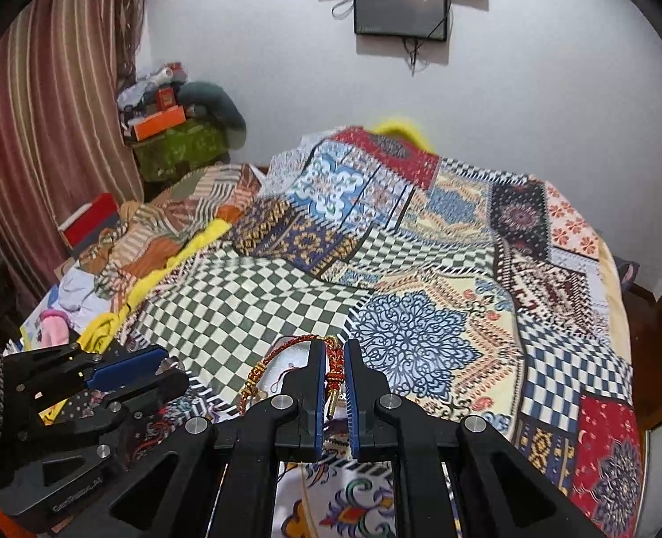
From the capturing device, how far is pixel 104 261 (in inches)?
23.51

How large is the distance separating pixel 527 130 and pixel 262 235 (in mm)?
1253

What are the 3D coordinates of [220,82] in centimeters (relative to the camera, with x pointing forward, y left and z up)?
(127.1, 66.1, 113.2)

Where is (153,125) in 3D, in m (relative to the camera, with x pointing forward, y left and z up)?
(1.035, 0.892, 0.741)

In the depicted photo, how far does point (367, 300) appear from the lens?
0.295m

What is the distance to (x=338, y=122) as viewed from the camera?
4.133 feet

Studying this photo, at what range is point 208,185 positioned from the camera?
915 mm

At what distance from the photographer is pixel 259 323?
278mm

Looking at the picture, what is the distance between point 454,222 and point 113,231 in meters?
0.984

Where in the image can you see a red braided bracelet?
[290,356]

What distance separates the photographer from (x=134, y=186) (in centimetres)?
135.7

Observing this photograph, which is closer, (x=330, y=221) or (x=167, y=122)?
(x=330, y=221)

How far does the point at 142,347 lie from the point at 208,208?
65.7 cm

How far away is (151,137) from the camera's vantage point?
1.103 meters

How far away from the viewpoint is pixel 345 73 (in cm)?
106.5

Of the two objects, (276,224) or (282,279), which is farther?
(276,224)

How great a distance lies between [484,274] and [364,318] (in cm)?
16.4
